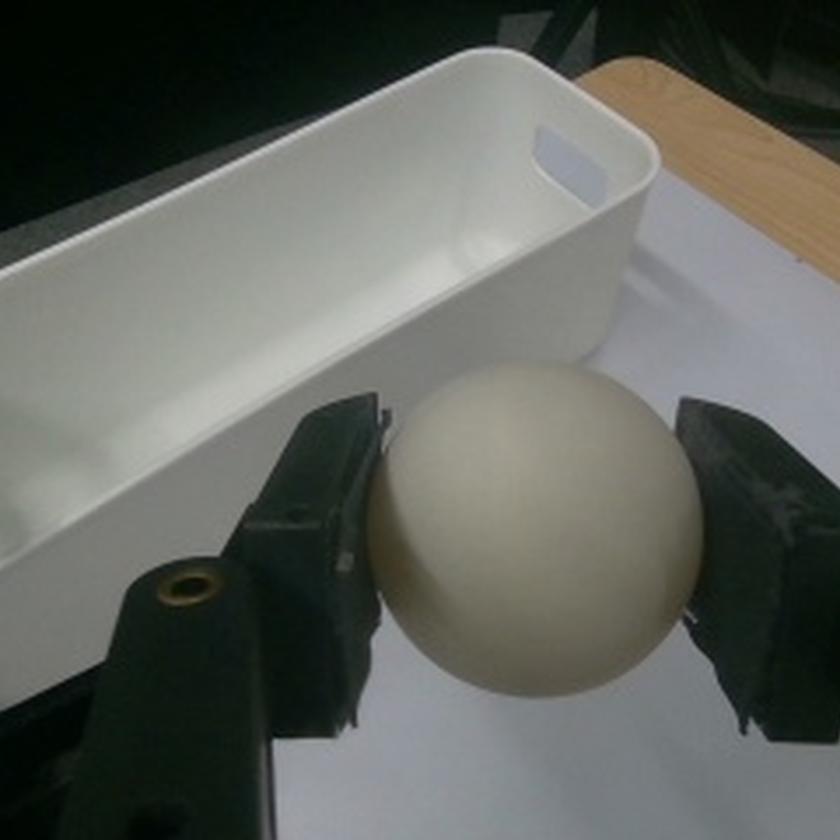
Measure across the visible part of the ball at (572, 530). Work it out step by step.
Real size ≈ 3.7 cm
Edges: (372, 530), (701, 530)
Apparent size = 701 − 372 = 329 px
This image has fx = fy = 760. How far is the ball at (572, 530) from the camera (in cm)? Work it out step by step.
Depth = focal length × real size ÷ apparent size = 760 × 3.7 ÷ 329 = 8.5 cm
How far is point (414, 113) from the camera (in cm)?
29.1
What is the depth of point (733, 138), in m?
0.441
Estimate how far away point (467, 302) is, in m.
0.229
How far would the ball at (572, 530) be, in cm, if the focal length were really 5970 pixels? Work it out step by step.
Depth = focal length × real size ÷ apparent size = 5970 × 3.7 ÷ 329 = 67.1 cm
